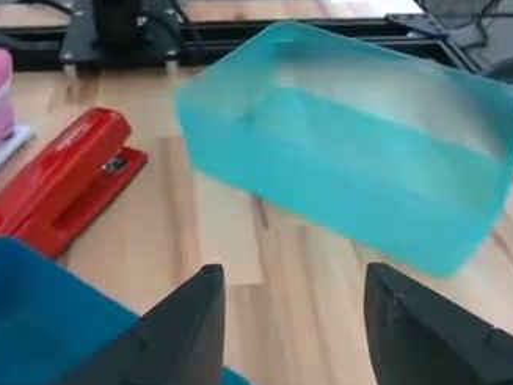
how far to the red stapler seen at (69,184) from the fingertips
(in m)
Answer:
0.282 meters
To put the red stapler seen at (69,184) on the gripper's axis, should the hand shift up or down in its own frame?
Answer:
down
